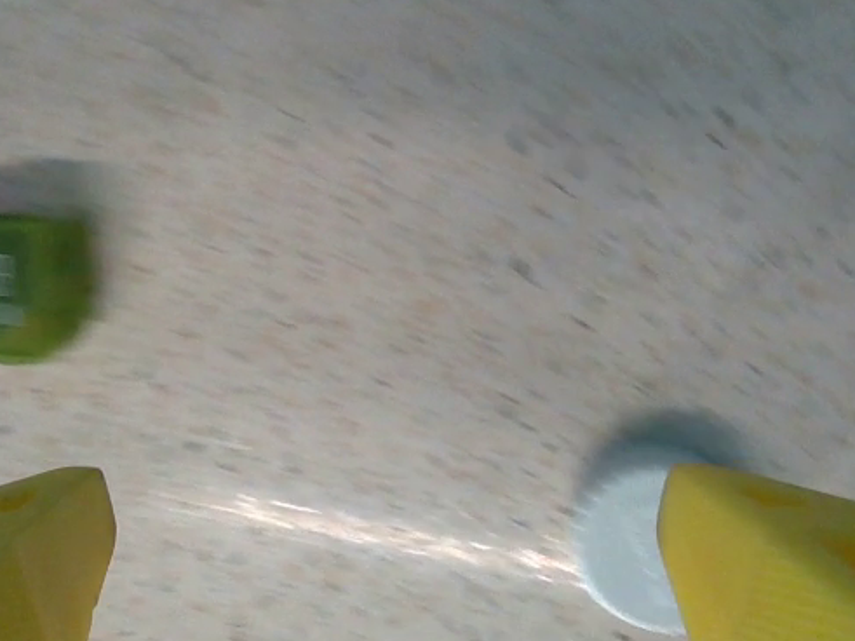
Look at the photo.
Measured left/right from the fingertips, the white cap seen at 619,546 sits 57 millimeters right.
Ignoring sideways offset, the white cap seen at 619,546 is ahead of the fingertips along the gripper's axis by 45 millimeters.
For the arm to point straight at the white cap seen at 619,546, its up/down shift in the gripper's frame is 63 millimeters down.
